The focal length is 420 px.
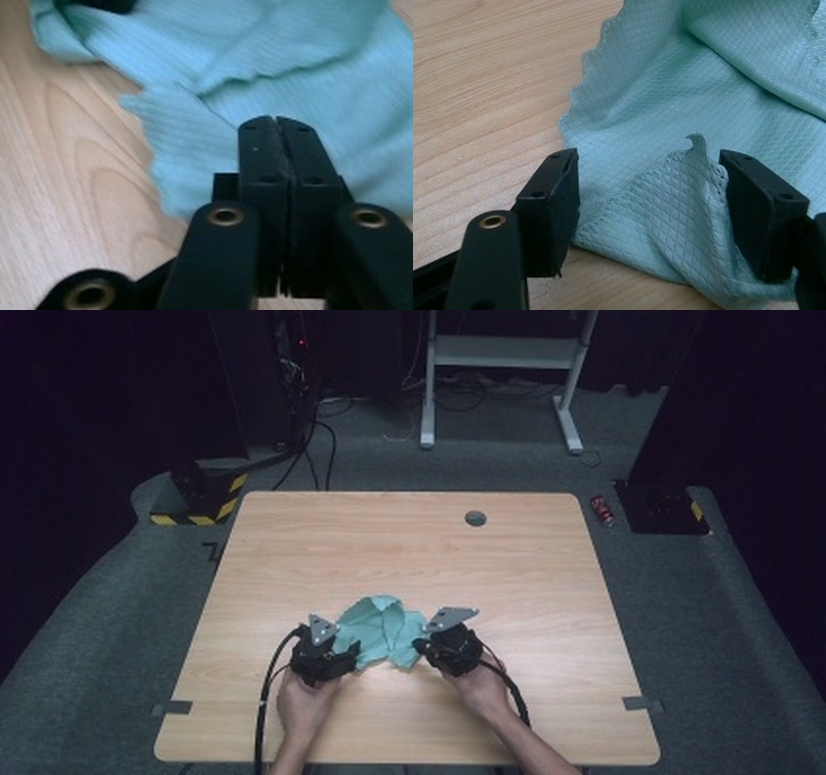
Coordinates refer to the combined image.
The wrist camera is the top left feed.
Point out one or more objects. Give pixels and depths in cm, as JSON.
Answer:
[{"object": "cloth", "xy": [294, 35], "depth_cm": 16.0}]

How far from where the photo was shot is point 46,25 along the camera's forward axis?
165 mm

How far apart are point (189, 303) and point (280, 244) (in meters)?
0.031

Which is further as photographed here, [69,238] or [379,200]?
[69,238]

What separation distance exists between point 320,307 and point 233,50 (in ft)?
0.320

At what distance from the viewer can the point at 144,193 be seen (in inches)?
5.77

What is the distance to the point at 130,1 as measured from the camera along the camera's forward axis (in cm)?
17.2

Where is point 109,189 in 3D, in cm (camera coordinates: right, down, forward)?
(-3.4, 1.2, 14.9)

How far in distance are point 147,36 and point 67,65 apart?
0.118 feet

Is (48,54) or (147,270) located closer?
(147,270)

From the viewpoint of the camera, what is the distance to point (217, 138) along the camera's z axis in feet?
0.448

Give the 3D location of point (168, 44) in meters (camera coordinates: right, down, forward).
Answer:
(-0.015, -0.045, 0.168)

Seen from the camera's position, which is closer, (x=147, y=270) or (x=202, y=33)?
(x=147, y=270)

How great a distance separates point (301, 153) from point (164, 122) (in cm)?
6.1

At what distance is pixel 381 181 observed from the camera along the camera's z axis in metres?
0.114

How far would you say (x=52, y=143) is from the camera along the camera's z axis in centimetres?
16.0

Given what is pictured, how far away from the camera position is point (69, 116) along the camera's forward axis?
164 mm

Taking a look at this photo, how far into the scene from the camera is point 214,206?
0.076 metres
